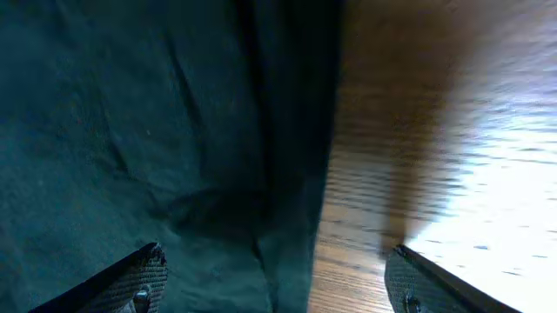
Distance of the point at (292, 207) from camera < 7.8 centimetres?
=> No.
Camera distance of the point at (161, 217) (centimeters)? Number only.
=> 12.3
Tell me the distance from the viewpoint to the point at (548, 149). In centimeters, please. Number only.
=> 7.0
